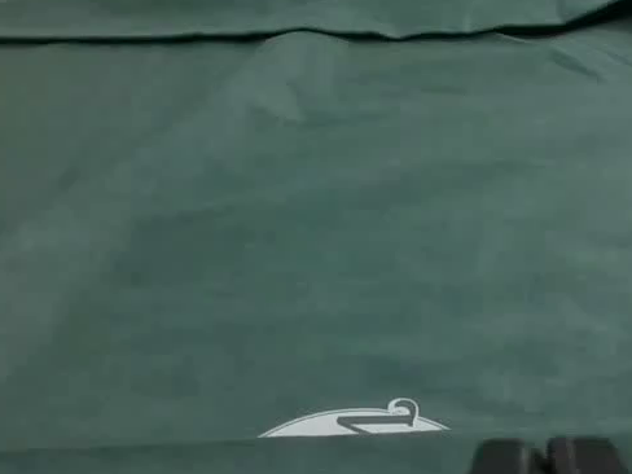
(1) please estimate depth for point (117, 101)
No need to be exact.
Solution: 20 in
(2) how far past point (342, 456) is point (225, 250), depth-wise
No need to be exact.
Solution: 4 in
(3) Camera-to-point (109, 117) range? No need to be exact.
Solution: 20 in
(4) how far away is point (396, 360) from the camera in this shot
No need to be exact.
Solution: 14 in
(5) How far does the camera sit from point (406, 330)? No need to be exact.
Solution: 15 in
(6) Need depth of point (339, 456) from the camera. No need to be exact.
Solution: 13 in
